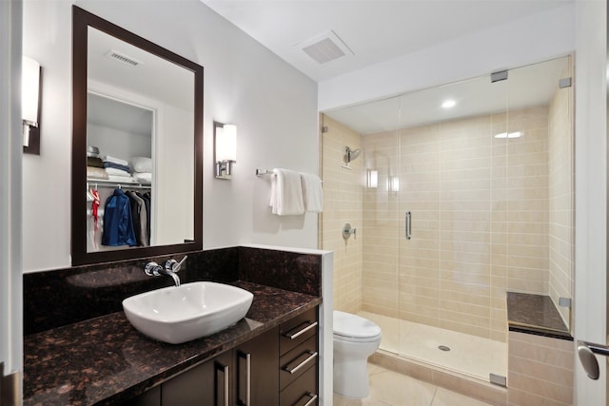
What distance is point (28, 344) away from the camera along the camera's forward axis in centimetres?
98

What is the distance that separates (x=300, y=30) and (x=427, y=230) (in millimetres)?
2058

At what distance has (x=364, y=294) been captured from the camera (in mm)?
3078

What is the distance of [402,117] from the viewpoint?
2.65 m

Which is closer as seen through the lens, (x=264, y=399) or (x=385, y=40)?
(x=264, y=399)

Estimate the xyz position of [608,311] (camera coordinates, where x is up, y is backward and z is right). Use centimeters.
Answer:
(-25, -66, 70)

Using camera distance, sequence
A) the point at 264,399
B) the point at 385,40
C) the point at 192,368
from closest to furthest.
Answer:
the point at 192,368
the point at 264,399
the point at 385,40

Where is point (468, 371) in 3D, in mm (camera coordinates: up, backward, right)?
(-1234, -2123, 1203)

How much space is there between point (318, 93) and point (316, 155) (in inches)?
24.2

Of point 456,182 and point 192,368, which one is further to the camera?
point 456,182

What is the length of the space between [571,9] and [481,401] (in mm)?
2565

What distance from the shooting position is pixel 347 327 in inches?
80.9

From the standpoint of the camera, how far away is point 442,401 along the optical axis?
1.95 metres

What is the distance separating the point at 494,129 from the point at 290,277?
2.10 meters

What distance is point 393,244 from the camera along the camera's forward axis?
9.55 feet

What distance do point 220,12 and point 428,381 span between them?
9.64 ft

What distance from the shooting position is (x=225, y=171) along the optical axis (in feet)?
5.81

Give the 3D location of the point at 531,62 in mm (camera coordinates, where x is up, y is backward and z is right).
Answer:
(924, -1900, 1489)

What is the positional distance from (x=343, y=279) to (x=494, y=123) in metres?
1.94

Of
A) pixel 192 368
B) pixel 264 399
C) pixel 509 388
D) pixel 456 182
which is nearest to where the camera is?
pixel 192 368

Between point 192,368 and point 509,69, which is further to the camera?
point 509,69

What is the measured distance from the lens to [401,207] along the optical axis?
2820mm

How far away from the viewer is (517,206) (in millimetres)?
2254
